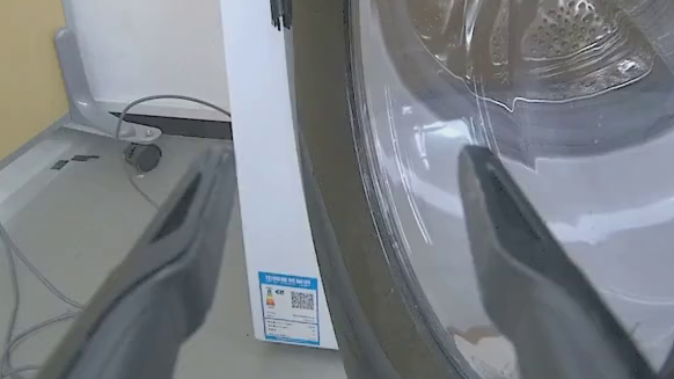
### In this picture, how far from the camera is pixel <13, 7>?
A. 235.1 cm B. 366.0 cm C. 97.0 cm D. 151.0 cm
C

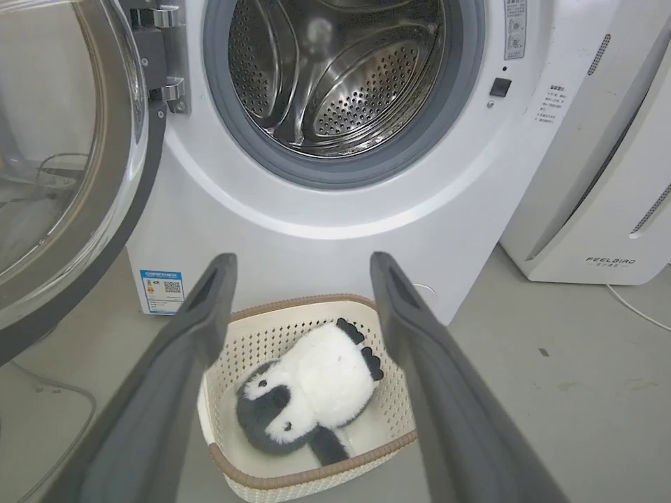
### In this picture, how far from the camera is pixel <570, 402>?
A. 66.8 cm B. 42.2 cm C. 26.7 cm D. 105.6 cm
A

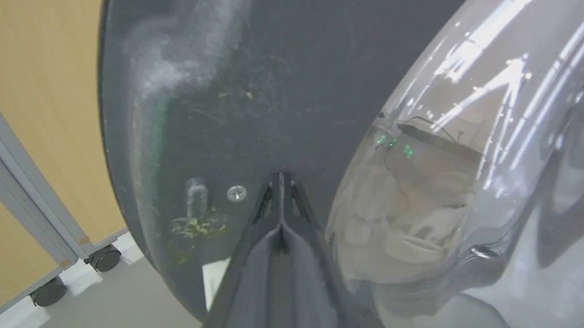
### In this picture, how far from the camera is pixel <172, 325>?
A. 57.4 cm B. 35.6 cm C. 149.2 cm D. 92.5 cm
A

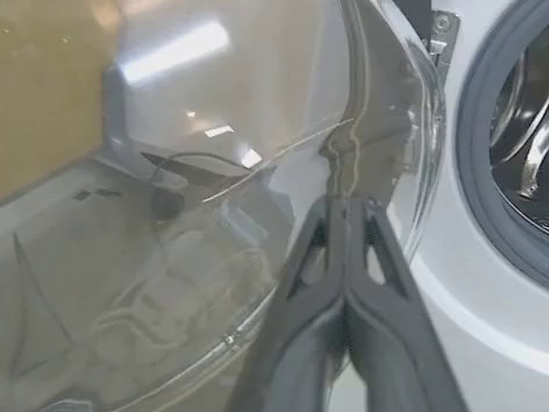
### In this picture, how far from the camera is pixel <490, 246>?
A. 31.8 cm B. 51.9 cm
B

